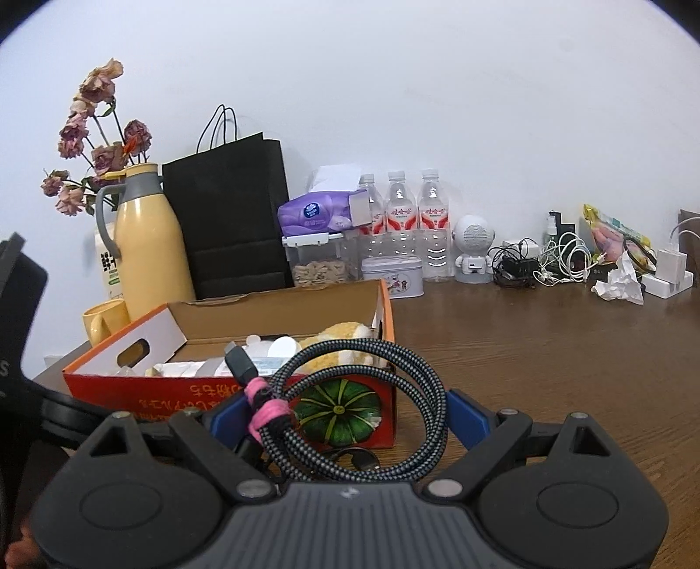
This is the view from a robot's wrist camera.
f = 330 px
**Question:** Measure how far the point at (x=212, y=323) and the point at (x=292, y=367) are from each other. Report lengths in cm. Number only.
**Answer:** 34.7

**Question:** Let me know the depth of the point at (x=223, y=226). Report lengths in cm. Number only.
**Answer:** 57.6

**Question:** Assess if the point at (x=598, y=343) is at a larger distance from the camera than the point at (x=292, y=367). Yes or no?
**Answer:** Yes

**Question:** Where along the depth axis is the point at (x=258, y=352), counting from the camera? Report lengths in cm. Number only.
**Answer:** 29.2

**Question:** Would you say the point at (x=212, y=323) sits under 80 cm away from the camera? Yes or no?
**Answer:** Yes

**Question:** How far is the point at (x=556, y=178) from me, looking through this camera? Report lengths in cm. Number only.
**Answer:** 57.2

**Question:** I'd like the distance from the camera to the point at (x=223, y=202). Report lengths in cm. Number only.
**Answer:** 56.1

